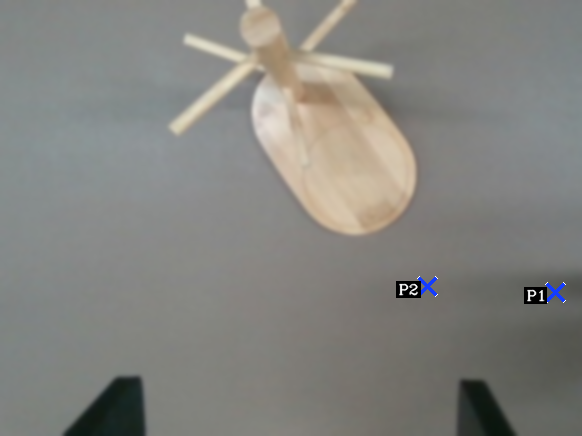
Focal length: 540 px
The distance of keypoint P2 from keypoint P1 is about 0.153 meters.
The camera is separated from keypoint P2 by 0.620 meters.
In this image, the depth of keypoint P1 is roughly 0.609 meters.
